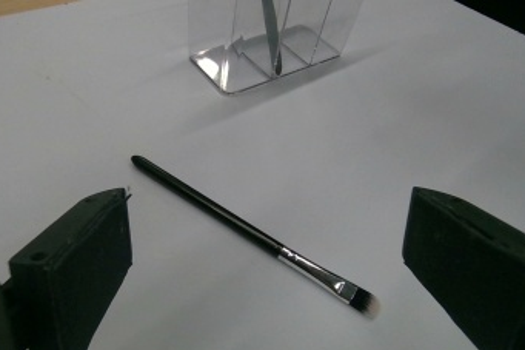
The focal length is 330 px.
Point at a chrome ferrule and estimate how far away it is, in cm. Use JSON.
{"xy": [334, 284], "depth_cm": 16.3}
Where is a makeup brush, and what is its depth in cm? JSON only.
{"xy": [353, 296], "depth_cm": 15.9}
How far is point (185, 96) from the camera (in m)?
0.242
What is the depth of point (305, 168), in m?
0.211
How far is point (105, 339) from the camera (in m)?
0.141
